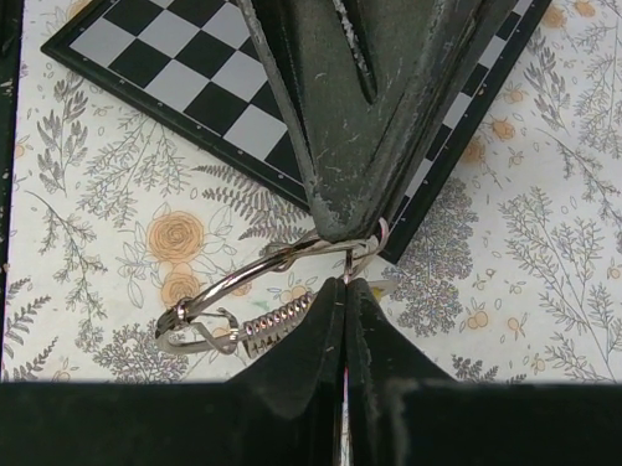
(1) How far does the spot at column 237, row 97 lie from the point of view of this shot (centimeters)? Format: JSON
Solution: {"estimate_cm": 41.5}
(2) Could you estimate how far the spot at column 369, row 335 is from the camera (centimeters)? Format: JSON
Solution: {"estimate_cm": 10.0}
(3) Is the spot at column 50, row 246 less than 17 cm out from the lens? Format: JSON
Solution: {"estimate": false}
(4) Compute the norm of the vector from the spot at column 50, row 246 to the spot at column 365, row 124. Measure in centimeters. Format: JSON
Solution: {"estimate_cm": 32.6}
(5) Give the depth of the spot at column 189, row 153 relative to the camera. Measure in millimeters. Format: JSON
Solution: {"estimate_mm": 419}
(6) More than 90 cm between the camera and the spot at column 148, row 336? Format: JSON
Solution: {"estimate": false}
